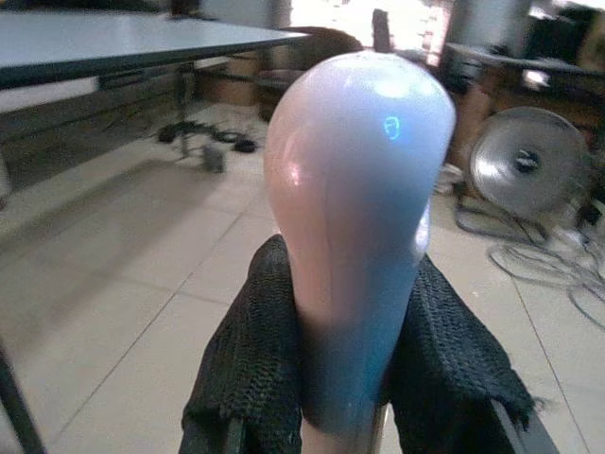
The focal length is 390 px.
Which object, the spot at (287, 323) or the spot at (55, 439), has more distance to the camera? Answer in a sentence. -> Checking the spot at (287, 323) against the spot at (55, 439), the farther from the camera turns out to be the spot at (55, 439).
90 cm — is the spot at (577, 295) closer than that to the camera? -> No.
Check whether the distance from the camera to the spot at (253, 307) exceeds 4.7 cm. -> Yes.
